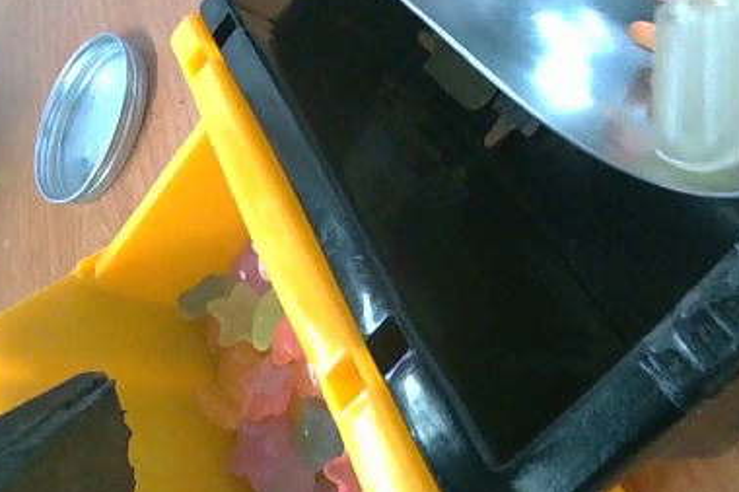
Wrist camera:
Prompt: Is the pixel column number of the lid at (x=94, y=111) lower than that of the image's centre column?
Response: yes

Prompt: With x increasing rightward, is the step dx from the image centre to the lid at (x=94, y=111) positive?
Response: no

